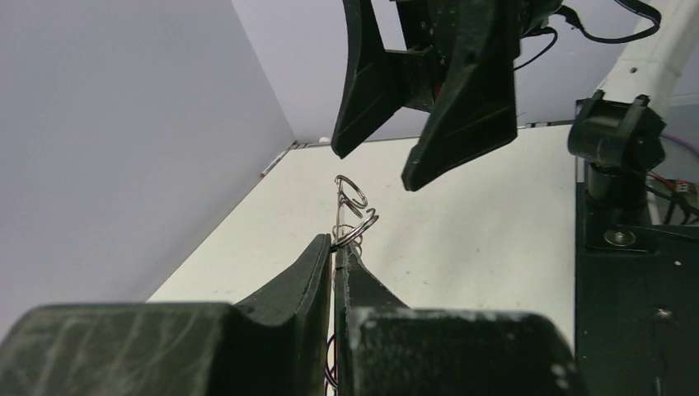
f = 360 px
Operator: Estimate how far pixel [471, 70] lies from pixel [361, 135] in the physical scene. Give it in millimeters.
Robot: 111
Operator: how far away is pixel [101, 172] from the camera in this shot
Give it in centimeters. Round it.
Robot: 66
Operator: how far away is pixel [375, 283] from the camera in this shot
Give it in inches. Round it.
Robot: 4
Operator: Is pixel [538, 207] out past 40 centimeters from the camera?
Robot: Yes.
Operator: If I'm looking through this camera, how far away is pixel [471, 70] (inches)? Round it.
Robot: 8
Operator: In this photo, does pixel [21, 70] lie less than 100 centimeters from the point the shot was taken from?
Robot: Yes.
